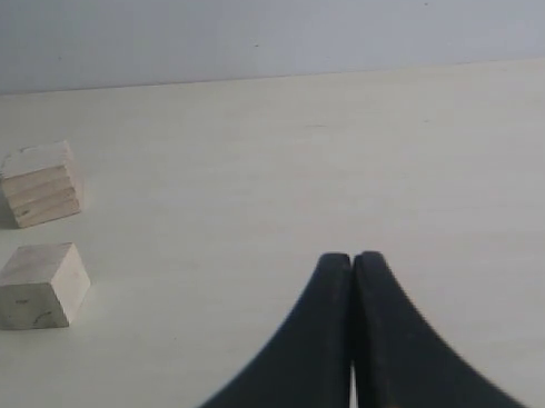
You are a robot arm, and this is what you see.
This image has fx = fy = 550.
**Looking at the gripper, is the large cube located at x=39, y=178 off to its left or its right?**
left

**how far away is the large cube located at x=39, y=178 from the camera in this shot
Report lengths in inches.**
17.9 inches

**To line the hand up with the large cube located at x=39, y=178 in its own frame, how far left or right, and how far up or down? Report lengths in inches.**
left by 9.8 inches; down by 4.5 inches

